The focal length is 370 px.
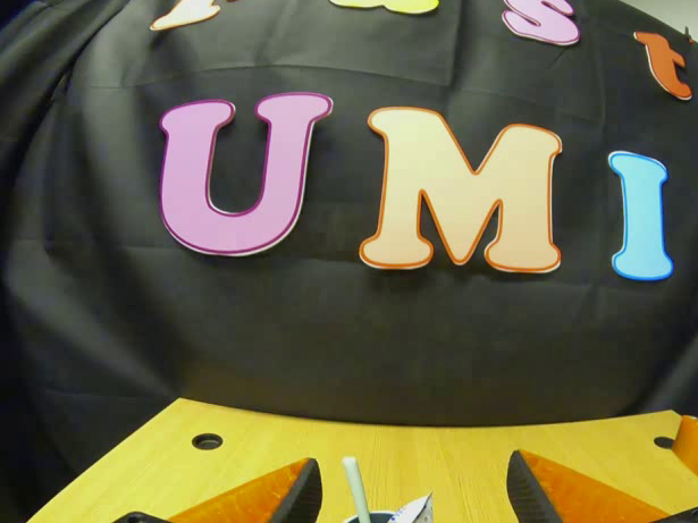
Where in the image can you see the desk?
(474, 455)

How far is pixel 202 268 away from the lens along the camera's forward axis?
572 millimetres

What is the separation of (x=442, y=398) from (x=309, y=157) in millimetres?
522

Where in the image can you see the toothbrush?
[359,491]

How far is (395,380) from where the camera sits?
588mm

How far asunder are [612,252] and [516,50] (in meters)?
0.504

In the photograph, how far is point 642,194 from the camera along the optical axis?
1.728 ft

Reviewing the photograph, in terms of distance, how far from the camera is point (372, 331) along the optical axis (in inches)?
22.84

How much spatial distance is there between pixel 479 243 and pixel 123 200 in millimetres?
631

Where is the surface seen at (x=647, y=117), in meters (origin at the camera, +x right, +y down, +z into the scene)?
(0.627, -0.401, 0.544)

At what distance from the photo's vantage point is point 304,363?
1.922 ft

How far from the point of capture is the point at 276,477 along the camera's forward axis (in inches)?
4.42

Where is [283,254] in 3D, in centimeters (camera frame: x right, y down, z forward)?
(-10.5, -1.4, 56.9)

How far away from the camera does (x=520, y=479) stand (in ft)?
0.341

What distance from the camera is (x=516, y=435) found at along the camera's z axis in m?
0.535

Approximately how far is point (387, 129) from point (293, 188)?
0.184 meters
